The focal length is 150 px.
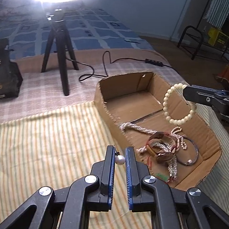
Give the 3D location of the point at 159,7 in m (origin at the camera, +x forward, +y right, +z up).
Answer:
(1.432, 0.562, 1.355)

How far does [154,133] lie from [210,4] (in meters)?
1.92

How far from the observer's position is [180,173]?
254 mm

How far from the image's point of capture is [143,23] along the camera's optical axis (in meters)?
1.60

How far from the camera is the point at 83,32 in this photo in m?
0.67

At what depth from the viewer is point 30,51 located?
468 millimetres

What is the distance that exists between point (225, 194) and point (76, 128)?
0.37 metres

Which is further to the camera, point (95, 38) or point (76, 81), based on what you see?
point (95, 38)

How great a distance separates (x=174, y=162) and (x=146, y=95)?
191 mm

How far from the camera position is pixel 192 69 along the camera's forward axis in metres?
1.40

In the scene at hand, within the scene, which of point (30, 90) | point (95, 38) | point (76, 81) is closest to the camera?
point (30, 90)

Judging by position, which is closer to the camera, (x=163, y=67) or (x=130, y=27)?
(x=163, y=67)

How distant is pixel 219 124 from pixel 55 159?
0.46m

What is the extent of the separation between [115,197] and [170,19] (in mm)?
2160

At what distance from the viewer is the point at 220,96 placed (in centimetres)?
11.0

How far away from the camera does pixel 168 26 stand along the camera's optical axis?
1.72 m

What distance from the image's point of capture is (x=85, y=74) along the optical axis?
0.41 m

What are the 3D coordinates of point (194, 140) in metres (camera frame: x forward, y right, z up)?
(0.301, 0.186, -0.060)

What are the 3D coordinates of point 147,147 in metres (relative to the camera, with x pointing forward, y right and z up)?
(0.263, 0.062, -0.062)

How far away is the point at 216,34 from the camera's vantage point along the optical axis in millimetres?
1457

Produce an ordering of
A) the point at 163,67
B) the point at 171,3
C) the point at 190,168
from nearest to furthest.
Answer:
the point at 190,168
the point at 163,67
the point at 171,3

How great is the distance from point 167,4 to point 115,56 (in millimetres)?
1649

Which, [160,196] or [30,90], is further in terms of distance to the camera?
[30,90]
